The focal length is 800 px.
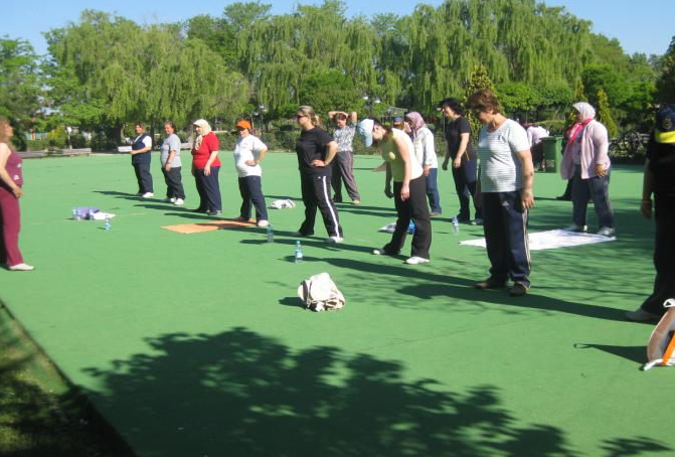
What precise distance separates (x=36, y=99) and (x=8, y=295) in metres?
54.6

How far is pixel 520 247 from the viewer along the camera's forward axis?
290 inches

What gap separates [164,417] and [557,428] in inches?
87.4

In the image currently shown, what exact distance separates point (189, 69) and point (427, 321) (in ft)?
165

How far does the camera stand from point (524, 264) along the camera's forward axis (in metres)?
7.38

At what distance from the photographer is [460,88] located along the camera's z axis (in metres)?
51.1

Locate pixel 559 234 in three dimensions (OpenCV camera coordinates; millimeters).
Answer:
(3108, 77, 11114)

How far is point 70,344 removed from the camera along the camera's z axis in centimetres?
629

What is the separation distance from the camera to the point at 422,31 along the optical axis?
171ft

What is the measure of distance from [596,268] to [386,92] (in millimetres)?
50792

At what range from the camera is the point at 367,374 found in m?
5.31

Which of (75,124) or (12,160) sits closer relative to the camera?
(12,160)

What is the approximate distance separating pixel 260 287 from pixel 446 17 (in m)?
47.0

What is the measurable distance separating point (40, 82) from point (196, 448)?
197ft

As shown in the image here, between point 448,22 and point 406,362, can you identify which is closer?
point 406,362

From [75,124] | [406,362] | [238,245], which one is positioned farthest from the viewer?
[75,124]

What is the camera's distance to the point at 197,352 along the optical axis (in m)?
5.95

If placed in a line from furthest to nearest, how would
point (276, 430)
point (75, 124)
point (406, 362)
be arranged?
point (75, 124)
point (406, 362)
point (276, 430)

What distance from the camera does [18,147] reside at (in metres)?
57.9

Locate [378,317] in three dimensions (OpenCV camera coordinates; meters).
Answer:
(0.35, 0.76, 6.82)

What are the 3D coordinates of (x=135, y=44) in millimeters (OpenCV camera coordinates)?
(-14399, -13094, 57855)

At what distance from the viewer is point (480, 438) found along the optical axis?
4197 mm

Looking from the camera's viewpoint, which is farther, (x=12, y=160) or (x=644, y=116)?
(x=644, y=116)
